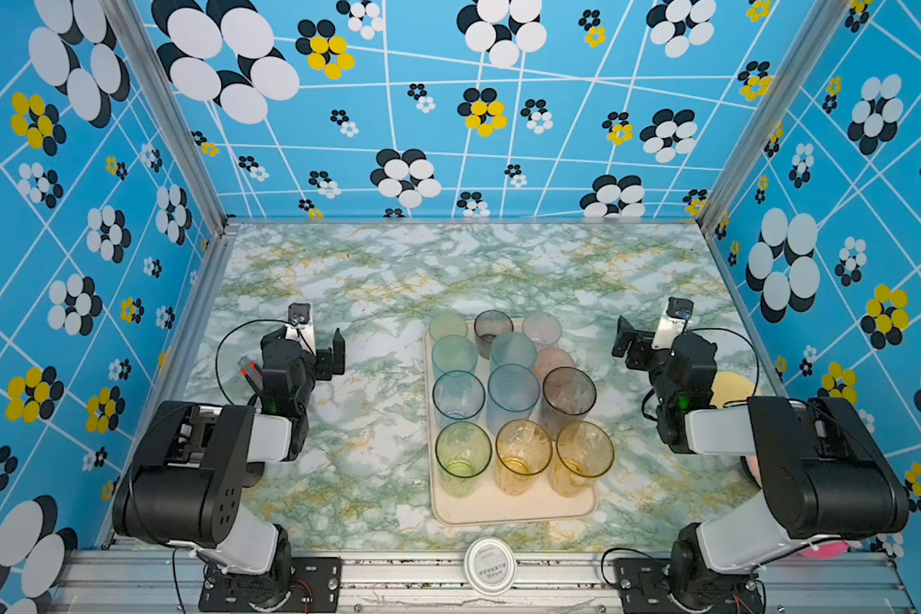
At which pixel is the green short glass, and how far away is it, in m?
(461, 458), 0.857 m
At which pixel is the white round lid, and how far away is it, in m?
(488, 568), 0.714 m
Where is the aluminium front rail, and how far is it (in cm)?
(418, 597), 74.5 cm
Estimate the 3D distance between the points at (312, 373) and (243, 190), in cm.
57.6
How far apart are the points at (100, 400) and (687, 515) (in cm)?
97.1
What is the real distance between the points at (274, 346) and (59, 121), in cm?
45.7
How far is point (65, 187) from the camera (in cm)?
76.5
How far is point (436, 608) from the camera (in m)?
0.74
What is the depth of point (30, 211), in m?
0.70
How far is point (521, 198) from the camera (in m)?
1.22
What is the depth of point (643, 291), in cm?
110.2
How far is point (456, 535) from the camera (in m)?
0.80
